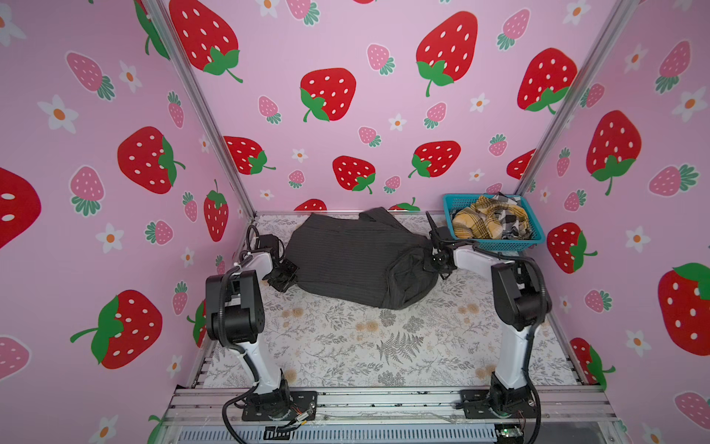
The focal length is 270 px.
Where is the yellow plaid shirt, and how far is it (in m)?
(481, 220), 1.071 m
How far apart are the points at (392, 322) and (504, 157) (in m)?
0.770
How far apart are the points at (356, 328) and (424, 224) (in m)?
0.550
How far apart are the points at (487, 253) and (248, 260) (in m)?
0.567
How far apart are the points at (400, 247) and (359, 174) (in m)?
0.346
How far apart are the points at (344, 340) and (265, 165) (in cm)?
73.2
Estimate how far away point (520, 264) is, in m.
0.592
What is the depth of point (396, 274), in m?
1.009
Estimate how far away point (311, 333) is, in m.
0.894
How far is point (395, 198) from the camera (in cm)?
120.4
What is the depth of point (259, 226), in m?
1.188
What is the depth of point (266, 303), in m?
0.956
